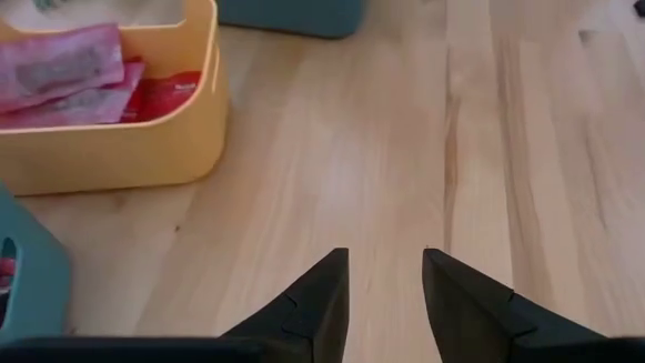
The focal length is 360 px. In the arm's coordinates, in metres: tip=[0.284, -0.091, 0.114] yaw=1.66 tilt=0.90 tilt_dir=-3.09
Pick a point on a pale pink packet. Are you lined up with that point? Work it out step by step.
Pale pink packet: pixel (58, 64)
Spot straight below the gripper: (368, 344)
Error right in the picture ≈ -0.242 m
Error up in the picture ≈ 0.199 m
Picture right, in the arm's axes = (cos(yaw), sin(yaw)) = (cos(1.66), sin(1.66)) = (-0.089, 0.996)
Picture up, in the arm's axes = (-sin(yaw), cos(yaw)) = (-0.996, -0.089)
Move = error right × picture right + error up × picture up = -0.242 × (-0.089, 0.996) + 0.199 × (-0.996, -0.089) = (-0.177, -0.259) m
Goal = tip + move = (0.284, -0.091) + (-0.177, -0.259) = (0.107, -0.350) m
Distance to move = √((-0.177)² + (-0.259)²) = 0.314 m
Lined up (within 0.02 m)? 0.314 ≥ 0.02, so no
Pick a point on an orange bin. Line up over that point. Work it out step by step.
Orange bin: pixel (161, 151)
Spot straight below the gripper: (368, 344)
Error right in the picture ≈ -0.131 m
Error up in the picture ≈ 0.106 m
Picture right, in the arm's axes = (cos(yaw), sin(yaw)) = (cos(1.66), sin(1.66)) = (-0.089, 0.996)
Picture up, in the arm's axes = (-sin(yaw), cos(yaw)) = (-0.996, -0.089)
Move = error right × picture right + error up × picture up = -0.131 × (-0.089, 0.996) + 0.106 × (-0.996, -0.089) = (-0.094, -0.140) m
Goal = tip + move = (0.284, -0.091) + (-0.094, -0.140) = (0.190, -0.231) m
Distance to move = √((-0.094)² + (-0.140)²) = 0.169 m
Lined up before moving (within 0.02 m)? 0.169 ≥ 0.02, so no
